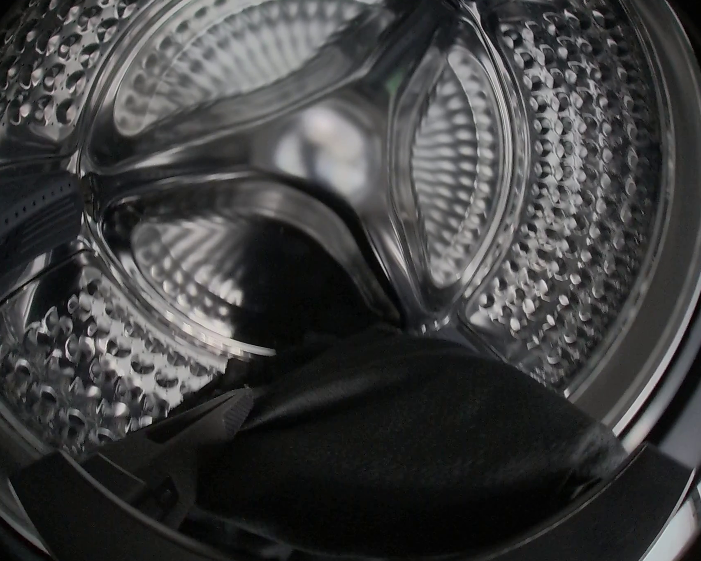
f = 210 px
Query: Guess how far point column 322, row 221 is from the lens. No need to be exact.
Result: 0.17 m
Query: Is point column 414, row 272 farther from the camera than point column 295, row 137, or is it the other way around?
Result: point column 414, row 272
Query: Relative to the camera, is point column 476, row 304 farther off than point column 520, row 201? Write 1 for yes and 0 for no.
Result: 1
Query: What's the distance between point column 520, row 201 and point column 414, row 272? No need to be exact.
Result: 0.16 m
